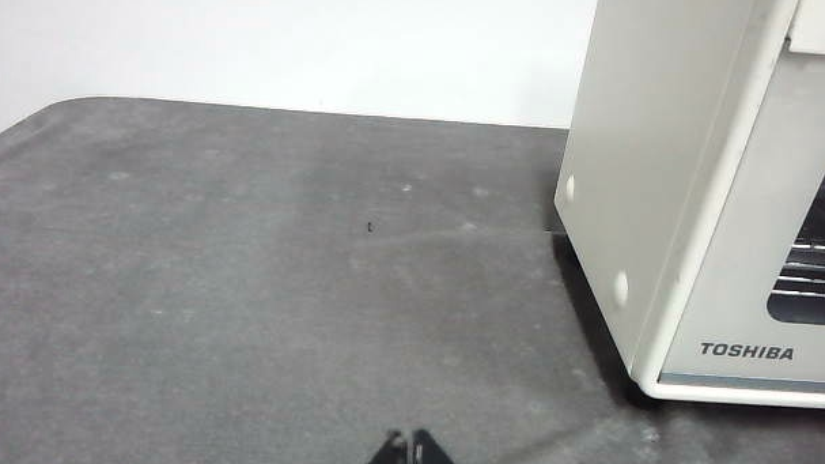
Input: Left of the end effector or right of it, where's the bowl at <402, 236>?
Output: This photo doesn't show any bowl.
